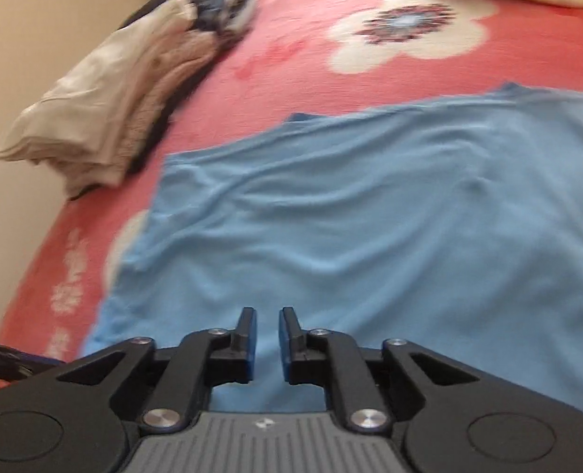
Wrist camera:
<question>What's the depth of the surface at <59, 67> in this frame?</question>
<answer>104 cm</answer>
<question>depth from camera for the surface at <548, 297></question>
<answer>14 cm</answer>
<question>Estimate the distance between the camera and the surface at <380, 75>.</question>
<answer>32 cm</answer>
<question>Roughly how far is the surface at <59, 67> from the surface at <506, 204> in the actual scene?</question>
<answer>149 cm</answer>
